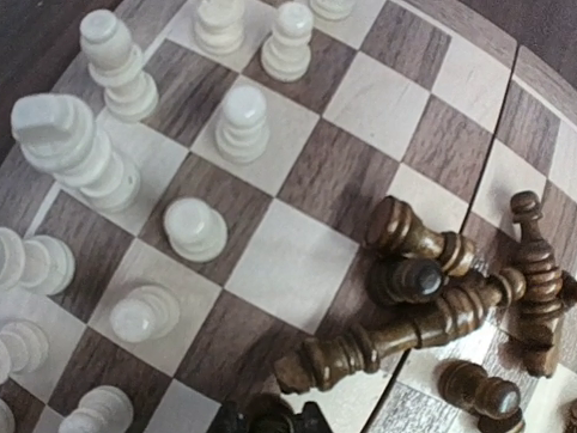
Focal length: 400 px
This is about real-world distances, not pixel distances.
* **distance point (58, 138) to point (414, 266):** 8 centimeters
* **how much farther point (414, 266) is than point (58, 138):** 3 centimeters
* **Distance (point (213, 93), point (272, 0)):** 4 centimeters
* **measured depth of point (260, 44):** 13 centimeters
